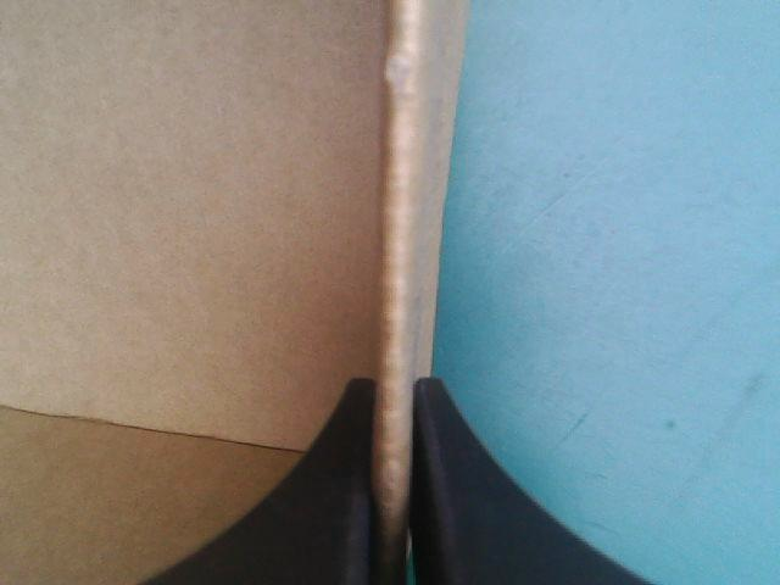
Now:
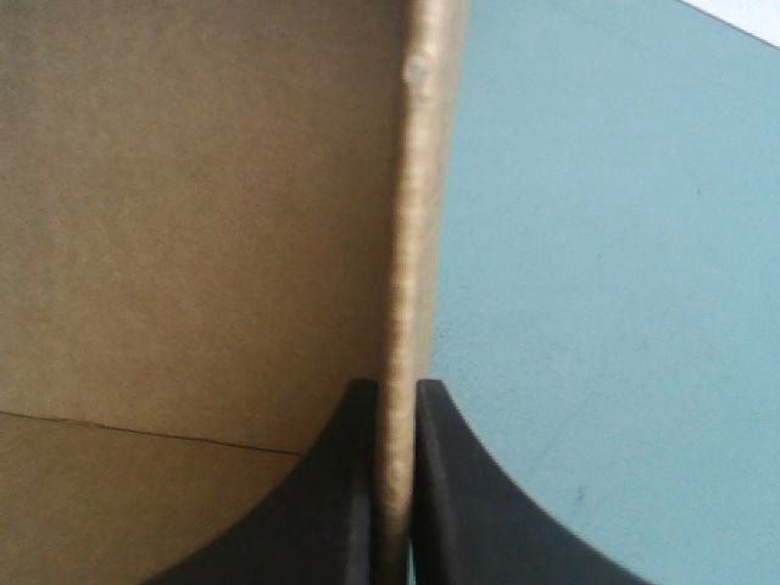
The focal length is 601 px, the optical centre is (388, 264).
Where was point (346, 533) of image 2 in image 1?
on the gripper
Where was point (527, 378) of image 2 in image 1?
[683, 225]
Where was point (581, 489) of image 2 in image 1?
[754, 376]
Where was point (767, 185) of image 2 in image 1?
out of view
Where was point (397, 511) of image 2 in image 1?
moved
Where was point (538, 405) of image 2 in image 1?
[697, 263]
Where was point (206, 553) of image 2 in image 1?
on the gripper
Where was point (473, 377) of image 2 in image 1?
[600, 226]
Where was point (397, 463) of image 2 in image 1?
moved
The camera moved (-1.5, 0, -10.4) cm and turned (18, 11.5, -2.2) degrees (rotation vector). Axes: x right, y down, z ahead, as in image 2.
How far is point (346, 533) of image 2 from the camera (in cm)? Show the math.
Same point in image 1: it moves with the camera, so can't triangulate
Estimated depth ~ 6.9 cm
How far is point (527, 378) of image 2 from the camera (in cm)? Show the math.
Same point in image 1: (683, 225)
Lens distortion: small
Corrected for the turn = (683, 225) rotated by (-18, -11.5, 2.2) degrees = (549, 422)
Disparity in y = 422 - 378 = 44 px
Pixels from centre = 422 - 264 = 158 px
Depth = (focal length * move down - pixels from centre * move ahead) / disparity = (601 * 0 - 158 * (-10.4)) / 44 = (0 - (-1643.2)) / 44 = 1643.2 / 44 = 37.3 cm
